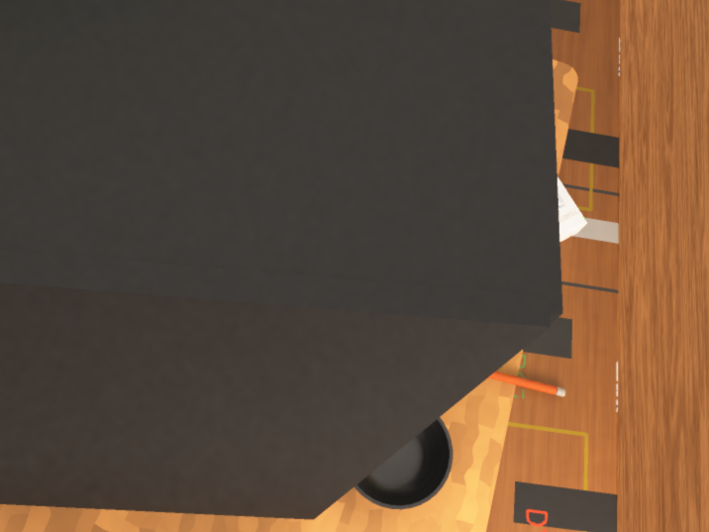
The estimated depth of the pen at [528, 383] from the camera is 797 millimetres.
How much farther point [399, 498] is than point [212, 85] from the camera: 516 millimetres.
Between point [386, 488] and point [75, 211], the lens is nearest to point [75, 211].
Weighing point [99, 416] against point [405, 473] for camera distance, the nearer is point [99, 416].
